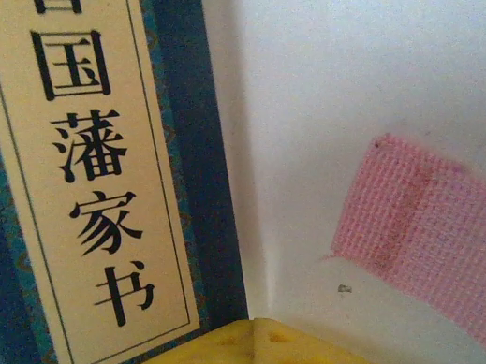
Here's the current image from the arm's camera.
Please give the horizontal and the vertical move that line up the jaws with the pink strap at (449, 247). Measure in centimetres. Right: 3.5 cm, up: 3.6 cm
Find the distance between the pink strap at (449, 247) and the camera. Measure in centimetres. 6.6 cm
